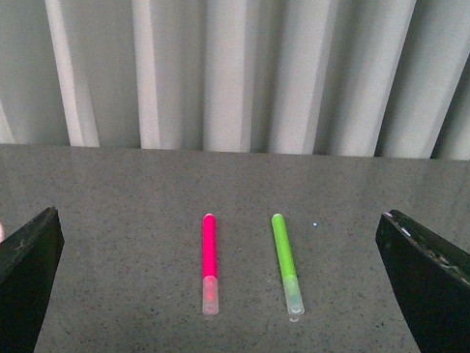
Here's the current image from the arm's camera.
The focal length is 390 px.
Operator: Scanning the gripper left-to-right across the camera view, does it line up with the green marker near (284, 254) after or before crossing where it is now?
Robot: after
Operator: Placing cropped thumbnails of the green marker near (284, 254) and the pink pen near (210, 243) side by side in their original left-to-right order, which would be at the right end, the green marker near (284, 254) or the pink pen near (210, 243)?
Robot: the green marker
